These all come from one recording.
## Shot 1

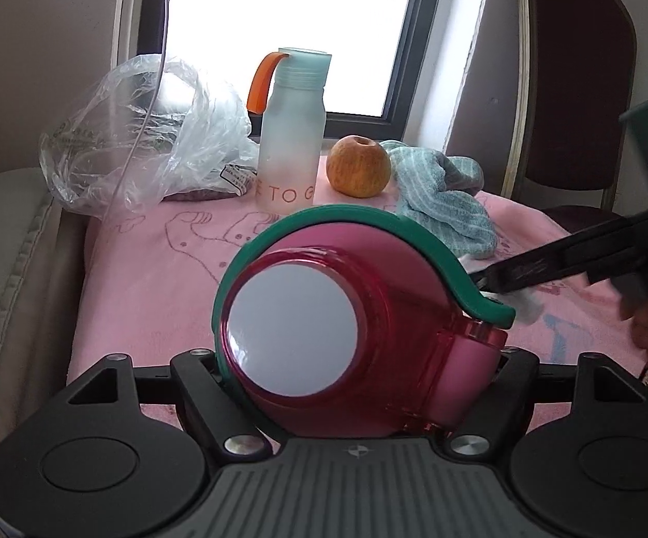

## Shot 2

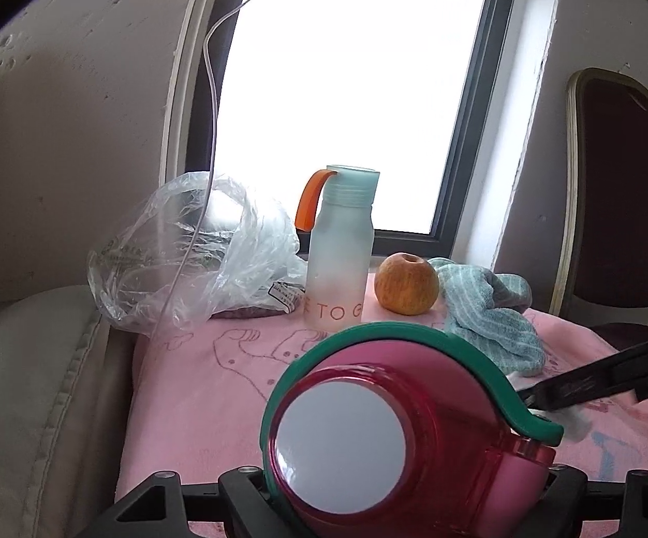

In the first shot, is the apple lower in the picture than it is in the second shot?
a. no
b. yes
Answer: a.
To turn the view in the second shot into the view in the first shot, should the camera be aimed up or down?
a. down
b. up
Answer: a.
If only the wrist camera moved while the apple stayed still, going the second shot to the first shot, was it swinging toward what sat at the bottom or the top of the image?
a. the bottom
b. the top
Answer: a.
